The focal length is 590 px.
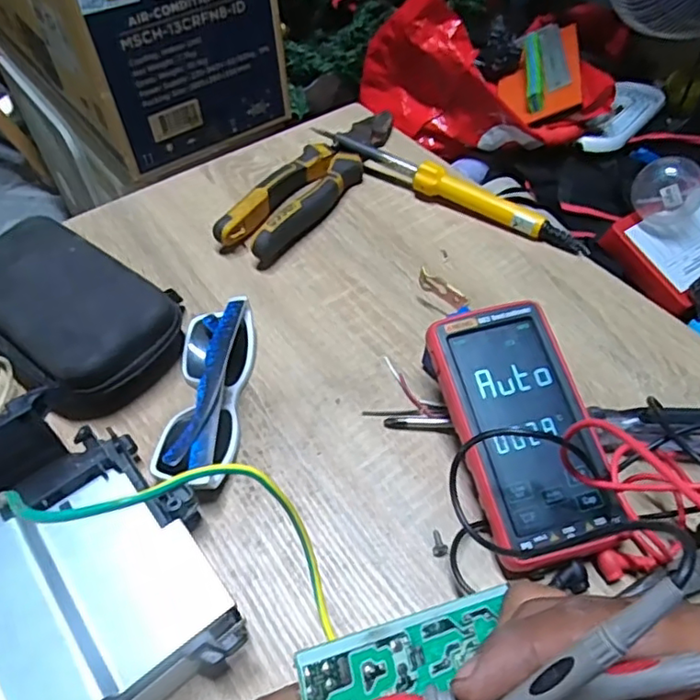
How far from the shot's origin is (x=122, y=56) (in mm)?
728

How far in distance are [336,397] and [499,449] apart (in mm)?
117

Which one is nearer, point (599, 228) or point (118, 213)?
point (118, 213)

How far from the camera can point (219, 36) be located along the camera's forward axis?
2.576 feet

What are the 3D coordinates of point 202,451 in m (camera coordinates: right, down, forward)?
(-0.086, 0.059, 0.347)

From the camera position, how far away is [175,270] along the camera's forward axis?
48.2cm

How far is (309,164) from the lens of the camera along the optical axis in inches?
21.07

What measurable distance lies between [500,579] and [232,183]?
413mm

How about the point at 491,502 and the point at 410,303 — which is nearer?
the point at 491,502

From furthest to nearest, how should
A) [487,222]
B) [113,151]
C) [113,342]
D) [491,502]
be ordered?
[113,151] → [487,222] → [113,342] → [491,502]

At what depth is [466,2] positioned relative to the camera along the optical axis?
39.61 inches

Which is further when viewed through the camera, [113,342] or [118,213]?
[118,213]

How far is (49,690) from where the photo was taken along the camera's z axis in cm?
25.8

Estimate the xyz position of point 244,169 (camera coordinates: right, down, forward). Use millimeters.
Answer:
(-101, -173, 569)

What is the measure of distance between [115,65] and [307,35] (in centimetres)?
43.2

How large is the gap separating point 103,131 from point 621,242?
758 millimetres

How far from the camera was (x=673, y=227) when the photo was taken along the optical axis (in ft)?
2.85

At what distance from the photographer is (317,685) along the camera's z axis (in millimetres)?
204

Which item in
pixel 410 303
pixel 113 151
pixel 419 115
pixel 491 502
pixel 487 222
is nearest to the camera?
pixel 491 502

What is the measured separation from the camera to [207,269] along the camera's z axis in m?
0.48

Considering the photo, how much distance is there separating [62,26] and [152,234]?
409mm

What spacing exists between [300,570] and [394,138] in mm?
434

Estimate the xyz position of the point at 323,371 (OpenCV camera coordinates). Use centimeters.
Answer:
(-1.8, 1.5, 41.5)
